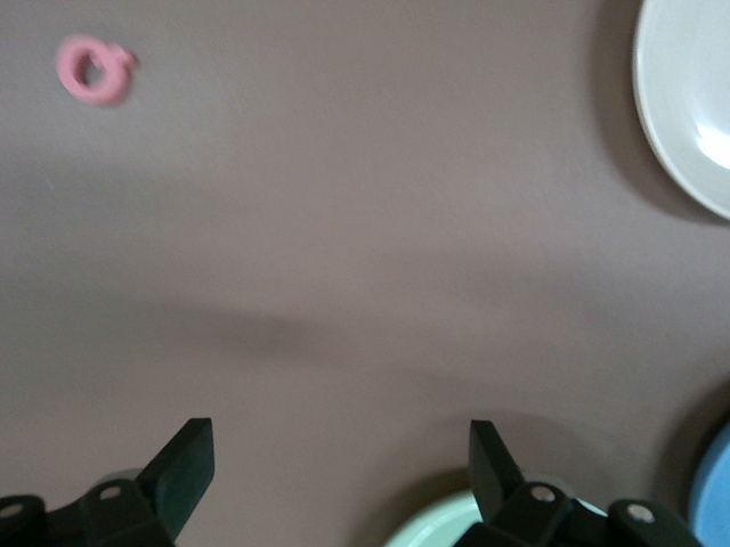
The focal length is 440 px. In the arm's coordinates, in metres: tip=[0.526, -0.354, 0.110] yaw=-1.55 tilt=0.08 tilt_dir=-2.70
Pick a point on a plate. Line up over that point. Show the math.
Plate: at (682, 37)
Going straight down, the gripper lands at: (346, 347)
Offset right in the image ≈ 0.190 m
Offset up in the image ≈ 0.177 m
Image right, in the arm's axes = (cos(yaw), sin(yaw)) = (cos(-1.55), sin(-1.55)) = (0.021, -1.000)
Image up, in the arm's axes = (-sin(yaw), cos(yaw)) = (1.000, 0.021)
Move = offset right · image right + offset up · image up = 0.190 · (0.021, -1.000) + 0.177 · (1.000, 0.021) = (0.181, -0.186) m
Goal = tip + move = (0.526, -0.354) + (0.181, -0.186) = (0.707, -0.540) m
Length of the move = √(0.181² + (-0.186)²) = 0.260 m
Lined up to begin with (within 0.02 m)? 0.260 ≥ 0.02, so no
